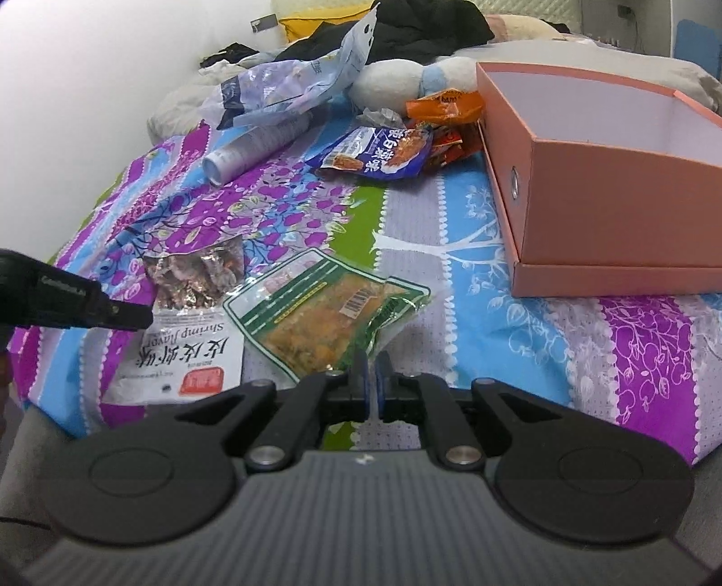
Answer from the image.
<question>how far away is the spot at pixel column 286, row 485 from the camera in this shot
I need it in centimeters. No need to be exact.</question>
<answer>5</answer>
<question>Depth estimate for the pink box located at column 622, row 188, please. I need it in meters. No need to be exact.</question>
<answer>0.15</answer>
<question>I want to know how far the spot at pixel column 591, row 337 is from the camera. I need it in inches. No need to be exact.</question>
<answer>7</answer>
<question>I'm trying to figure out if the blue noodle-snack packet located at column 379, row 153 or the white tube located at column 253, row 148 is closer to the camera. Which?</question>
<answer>blue noodle-snack packet</answer>
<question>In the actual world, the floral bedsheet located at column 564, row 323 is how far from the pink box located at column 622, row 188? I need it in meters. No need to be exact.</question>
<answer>0.10</answer>
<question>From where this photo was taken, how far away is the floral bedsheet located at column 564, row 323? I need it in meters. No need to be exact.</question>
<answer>0.20</answer>
